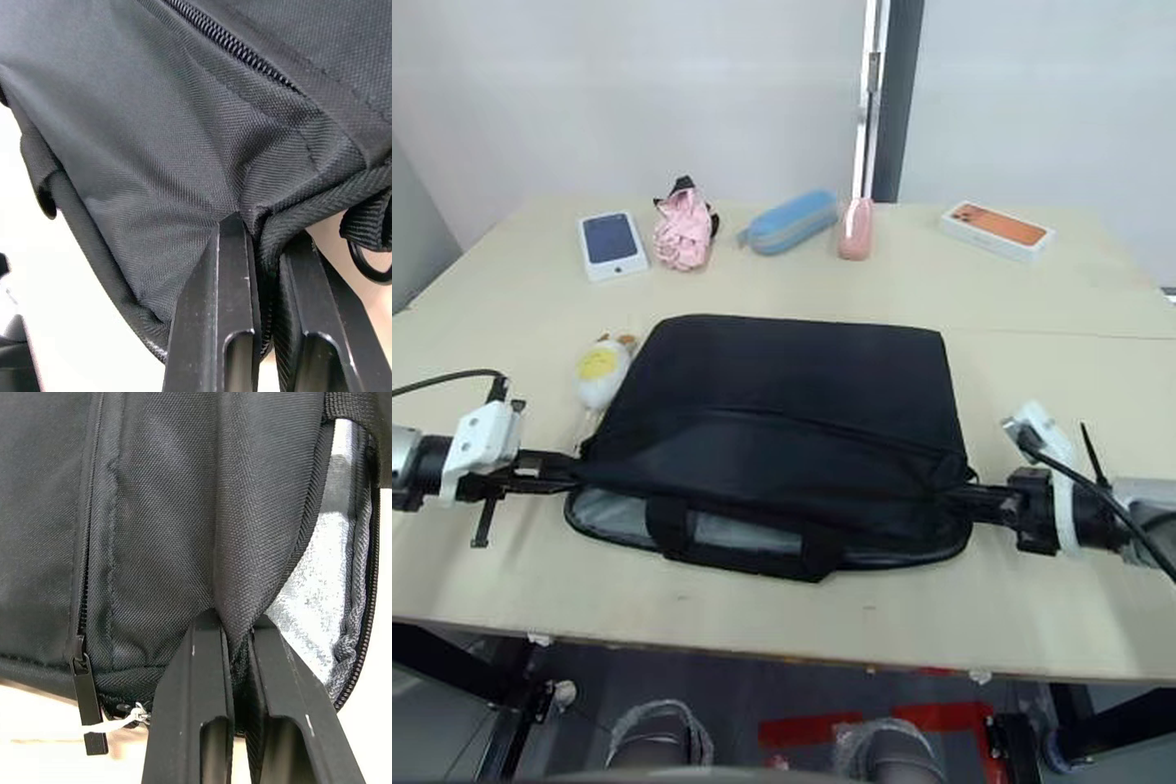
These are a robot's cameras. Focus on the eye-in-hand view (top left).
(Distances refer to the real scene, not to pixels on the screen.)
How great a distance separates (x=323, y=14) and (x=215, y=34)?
2.8cm

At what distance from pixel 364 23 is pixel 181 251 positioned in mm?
82

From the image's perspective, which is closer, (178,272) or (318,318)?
(318,318)

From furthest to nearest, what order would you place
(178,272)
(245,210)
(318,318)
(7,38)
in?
(7,38) → (178,272) → (245,210) → (318,318)

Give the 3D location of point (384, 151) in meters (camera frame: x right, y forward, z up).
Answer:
(0.036, 0.064, 0.009)

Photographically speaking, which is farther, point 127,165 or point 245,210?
point 127,165

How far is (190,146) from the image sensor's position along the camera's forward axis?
0.114 metres

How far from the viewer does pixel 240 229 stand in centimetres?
7.8

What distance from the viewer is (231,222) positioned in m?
0.082

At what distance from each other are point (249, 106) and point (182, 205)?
0.042 m

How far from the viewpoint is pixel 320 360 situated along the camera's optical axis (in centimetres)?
5.9

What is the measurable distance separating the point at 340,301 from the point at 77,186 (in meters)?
0.149

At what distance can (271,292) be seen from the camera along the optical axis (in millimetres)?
74

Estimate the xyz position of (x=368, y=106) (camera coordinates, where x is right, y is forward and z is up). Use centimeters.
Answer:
(3.5, 6.7, 1.8)

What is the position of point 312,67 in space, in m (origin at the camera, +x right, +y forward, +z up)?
(0.026, 0.076, 0.029)

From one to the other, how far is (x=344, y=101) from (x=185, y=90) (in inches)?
2.32

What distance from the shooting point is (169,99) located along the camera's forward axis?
12.2cm

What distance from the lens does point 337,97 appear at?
0.229 feet

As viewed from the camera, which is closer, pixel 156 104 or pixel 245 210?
pixel 245 210

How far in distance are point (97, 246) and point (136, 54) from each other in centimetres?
8.3

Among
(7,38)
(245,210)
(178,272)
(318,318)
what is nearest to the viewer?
(318,318)

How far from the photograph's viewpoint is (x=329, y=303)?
6.2cm

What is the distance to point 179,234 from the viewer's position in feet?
0.383
